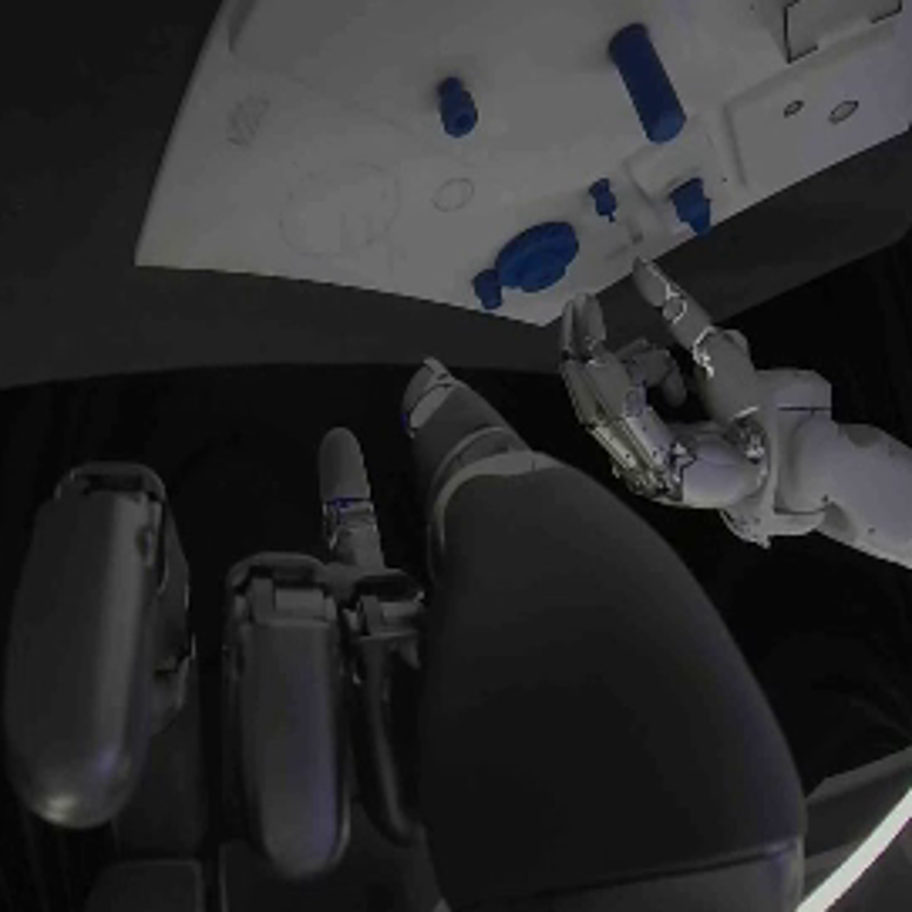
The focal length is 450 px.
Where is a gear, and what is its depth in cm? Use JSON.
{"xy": [540, 257], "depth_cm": 28.6}
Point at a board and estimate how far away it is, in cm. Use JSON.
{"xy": [361, 52], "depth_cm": 11.5}
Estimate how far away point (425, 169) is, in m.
0.20
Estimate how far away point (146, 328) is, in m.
0.23
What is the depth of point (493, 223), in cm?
25.9
